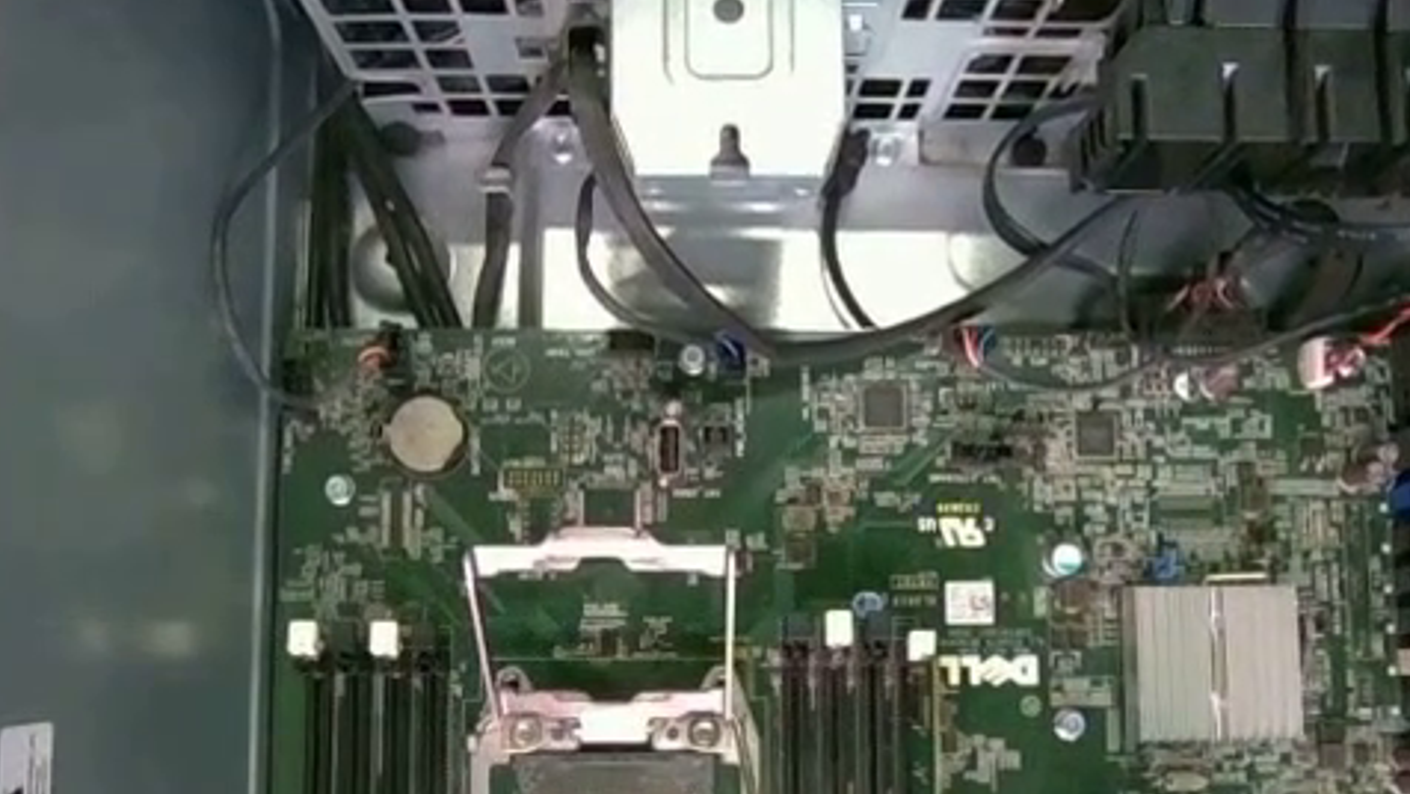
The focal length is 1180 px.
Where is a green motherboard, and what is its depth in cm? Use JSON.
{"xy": [1023, 605], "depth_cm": 31.6}
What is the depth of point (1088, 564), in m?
0.317
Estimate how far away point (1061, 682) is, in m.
0.314
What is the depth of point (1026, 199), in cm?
34.1
